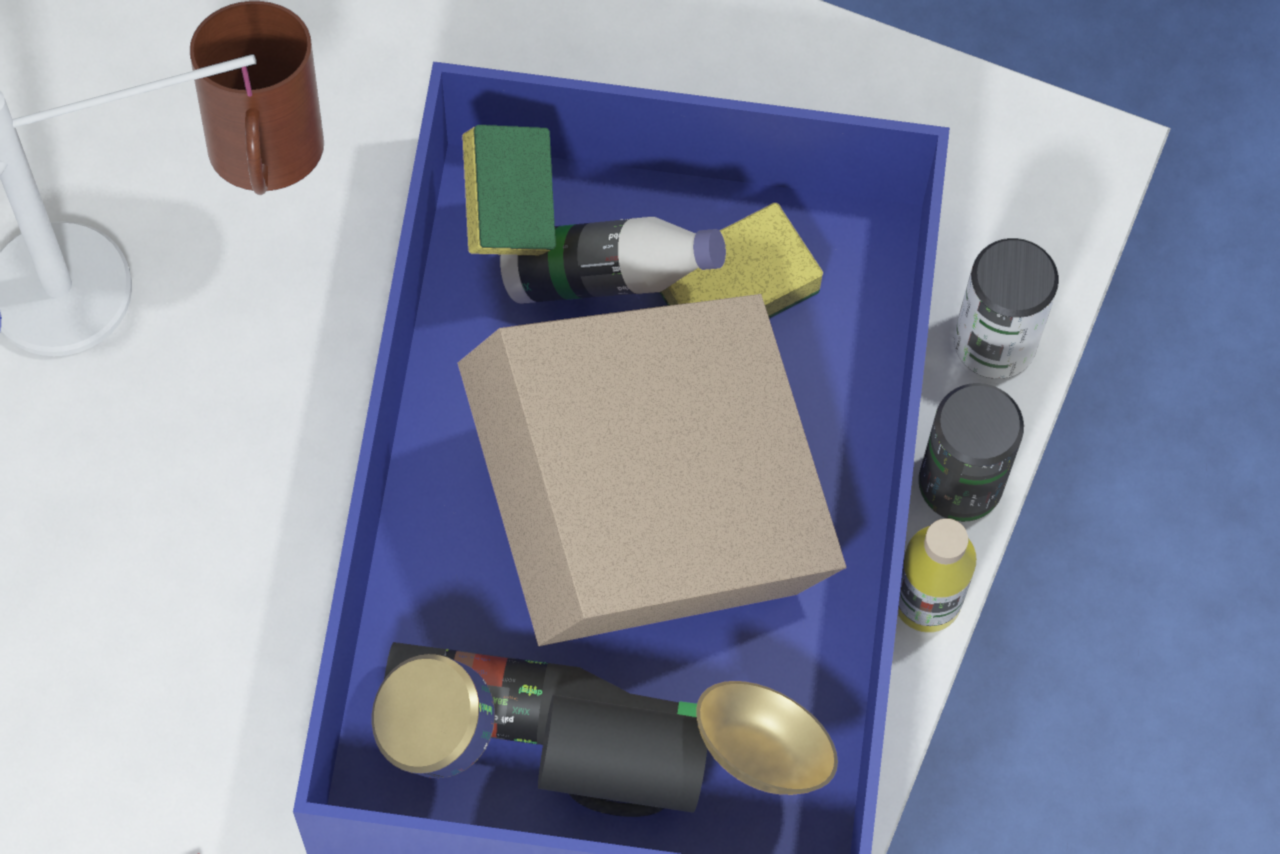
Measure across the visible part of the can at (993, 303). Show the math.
Physical size ≈ 6.4 cm
Edges: (964, 294), (1046, 321)
Apparent size = sqrt((1046 - 964)^2 + (321 - 294)^2) = 86 px
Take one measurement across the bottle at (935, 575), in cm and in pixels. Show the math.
Physical size ≈ 5.0 cm
Edges: (903, 564), (968, 586)
Apparent size = sqrt((968 - 903)^2 + (586 - 564)^2) = 69 px
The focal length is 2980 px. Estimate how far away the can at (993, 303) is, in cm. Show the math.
Distance from the camera = focal length * physical size / apparent size = 2980 * 6.4 / 86 = 221.8 cm
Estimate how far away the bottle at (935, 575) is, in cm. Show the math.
Distance from the camera = focal length * physical size / apparent size = 2980 * 5.0 / 69 = 215.9 cm
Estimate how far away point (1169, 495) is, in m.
2.957
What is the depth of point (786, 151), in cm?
232.8
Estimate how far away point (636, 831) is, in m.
2.176
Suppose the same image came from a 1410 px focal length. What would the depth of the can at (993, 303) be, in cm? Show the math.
Distance from the camera = focal length * physical size / apparent size = 1410 * 6.4 / 86 = 104.9 cm
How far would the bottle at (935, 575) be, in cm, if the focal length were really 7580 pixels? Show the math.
Distance from the camera = focal length * physical size / apparent size = 7580 * 5.0 / 69 = 549.3 cm
